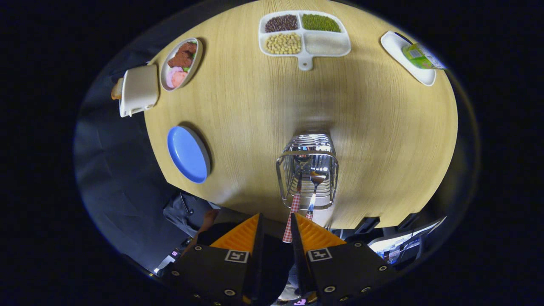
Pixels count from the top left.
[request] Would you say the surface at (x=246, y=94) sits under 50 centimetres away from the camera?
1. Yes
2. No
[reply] 1
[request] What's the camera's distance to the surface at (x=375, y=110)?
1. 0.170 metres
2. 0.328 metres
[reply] 1
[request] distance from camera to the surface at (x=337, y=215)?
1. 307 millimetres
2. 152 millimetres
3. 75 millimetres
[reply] 1
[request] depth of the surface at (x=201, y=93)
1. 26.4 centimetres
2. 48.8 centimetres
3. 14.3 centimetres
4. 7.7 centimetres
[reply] 1
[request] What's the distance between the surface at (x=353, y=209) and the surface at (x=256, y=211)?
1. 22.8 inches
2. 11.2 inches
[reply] 2
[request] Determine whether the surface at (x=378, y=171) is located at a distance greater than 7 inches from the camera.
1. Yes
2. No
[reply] 1
